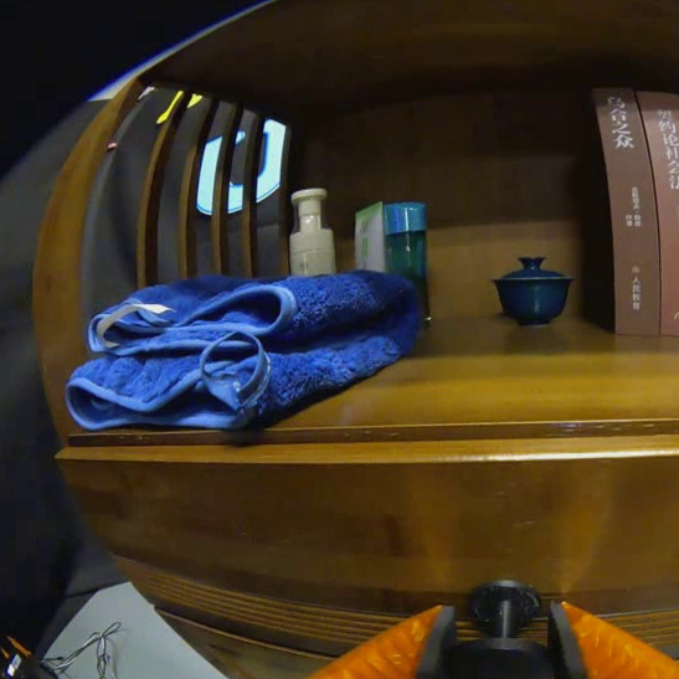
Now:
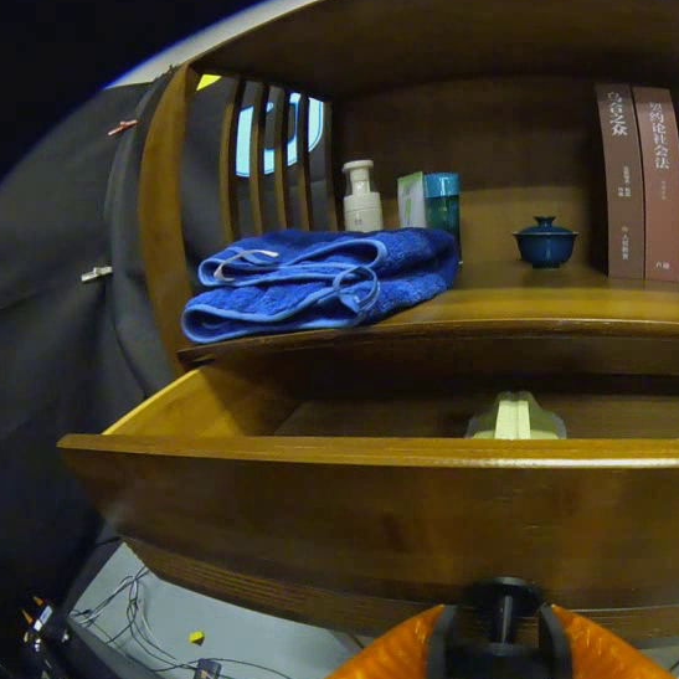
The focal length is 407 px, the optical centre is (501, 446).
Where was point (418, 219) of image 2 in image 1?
[377, 262]
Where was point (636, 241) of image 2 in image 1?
[649, 285]
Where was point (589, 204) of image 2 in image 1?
[580, 242]
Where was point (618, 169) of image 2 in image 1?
[625, 191]
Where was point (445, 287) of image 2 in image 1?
[397, 356]
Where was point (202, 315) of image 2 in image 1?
[86, 393]
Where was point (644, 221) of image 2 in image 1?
[660, 259]
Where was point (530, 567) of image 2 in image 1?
moved
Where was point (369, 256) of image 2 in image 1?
[271, 312]
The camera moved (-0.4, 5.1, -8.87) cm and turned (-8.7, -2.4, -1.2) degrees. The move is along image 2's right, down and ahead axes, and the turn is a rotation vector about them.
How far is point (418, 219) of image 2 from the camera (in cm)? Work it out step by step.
In image 1: (377, 262)
Lens distortion: too large to triangulate
Depth by eye ≈ 38.1 cm
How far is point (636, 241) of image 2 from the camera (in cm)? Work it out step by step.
In image 1: (649, 285)
Lens distortion: too large to triangulate
Depth by eye ≈ 32.8 cm
